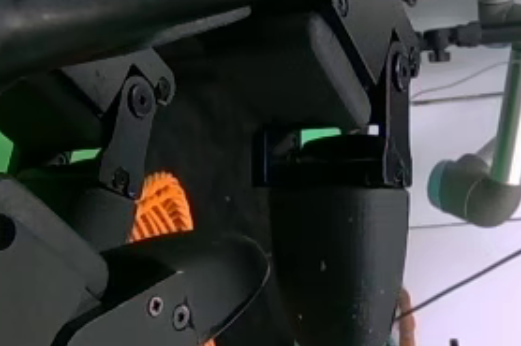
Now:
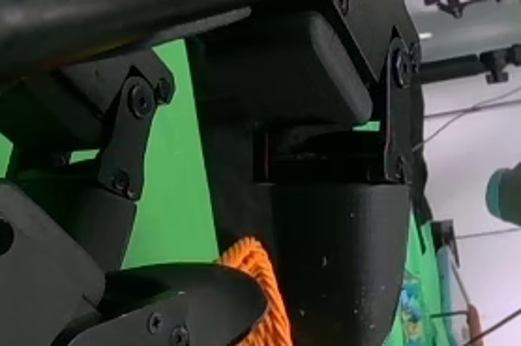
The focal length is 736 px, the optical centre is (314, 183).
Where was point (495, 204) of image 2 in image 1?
[436, 196]
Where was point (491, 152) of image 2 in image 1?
[436, 144]
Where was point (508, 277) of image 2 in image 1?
[445, 270]
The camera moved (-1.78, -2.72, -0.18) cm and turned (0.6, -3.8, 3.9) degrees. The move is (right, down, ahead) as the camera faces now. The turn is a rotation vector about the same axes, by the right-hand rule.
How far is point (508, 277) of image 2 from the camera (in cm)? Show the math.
Same point in image 1: (445, 270)
Lens distortion: small
Corrected for the turn = (445, 270) rotated by (-0.6, 3.8, -3.9) degrees = (502, 268)
Shift in y = 268 - 277 = -9 px, too small to triangulate
Estimated depth ≈ 206.5 cm
